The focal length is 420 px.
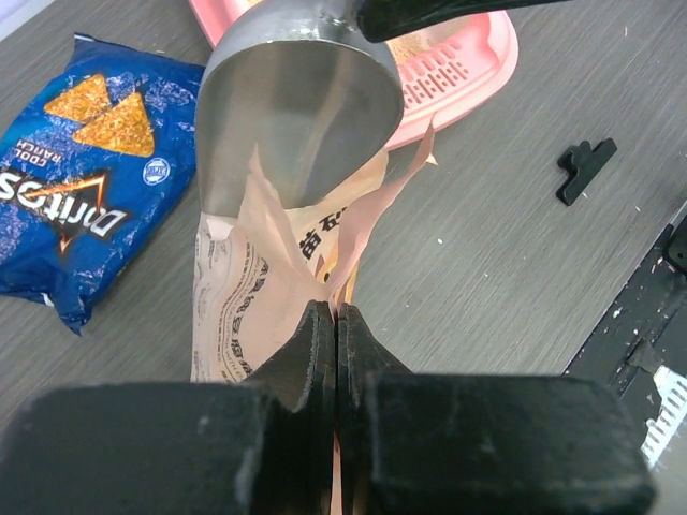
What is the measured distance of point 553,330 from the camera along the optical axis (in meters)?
0.454

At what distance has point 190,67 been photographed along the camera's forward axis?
44.1 centimetres

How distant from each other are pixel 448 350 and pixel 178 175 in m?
0.327

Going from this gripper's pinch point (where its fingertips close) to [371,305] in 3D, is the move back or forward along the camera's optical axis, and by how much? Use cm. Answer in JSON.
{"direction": "forward", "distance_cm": 29.3}

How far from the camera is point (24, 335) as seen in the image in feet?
1.335

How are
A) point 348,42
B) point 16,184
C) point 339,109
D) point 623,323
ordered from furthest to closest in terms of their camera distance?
point 623,323 > point 16,184 > point 339,109 > point 348,42

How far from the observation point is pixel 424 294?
0.450 m

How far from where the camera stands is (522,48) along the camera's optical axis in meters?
0.519

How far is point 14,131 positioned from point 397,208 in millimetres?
382

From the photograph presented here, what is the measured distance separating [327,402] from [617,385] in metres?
0.487

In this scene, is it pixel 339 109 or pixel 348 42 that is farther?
pixel 339 109

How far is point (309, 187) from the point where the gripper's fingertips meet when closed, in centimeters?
7.9

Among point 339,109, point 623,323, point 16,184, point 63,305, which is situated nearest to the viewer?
point 339,109

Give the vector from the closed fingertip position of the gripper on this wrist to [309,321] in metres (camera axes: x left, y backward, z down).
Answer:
(0.007, 0.029, -0.001)

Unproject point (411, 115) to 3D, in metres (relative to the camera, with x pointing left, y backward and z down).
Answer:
(-0.061, -0.385, -0.132)

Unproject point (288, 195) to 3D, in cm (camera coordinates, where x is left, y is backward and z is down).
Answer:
(2.8, -21.0, -3.2)

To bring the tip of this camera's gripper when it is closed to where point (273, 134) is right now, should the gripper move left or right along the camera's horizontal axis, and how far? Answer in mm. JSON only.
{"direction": "left", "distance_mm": 26}

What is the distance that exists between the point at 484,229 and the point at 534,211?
0.064 metres

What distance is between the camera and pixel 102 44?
43.7 cm

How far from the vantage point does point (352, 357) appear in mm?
92

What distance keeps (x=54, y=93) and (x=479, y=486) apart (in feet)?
1.620

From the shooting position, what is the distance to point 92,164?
1.361 ft

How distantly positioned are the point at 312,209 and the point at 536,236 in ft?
1.130

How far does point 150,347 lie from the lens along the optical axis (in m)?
0.415

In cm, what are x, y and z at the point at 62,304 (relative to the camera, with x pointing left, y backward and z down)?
(24.5, -36.3, 3.9)

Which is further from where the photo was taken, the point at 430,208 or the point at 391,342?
the point at 430,208
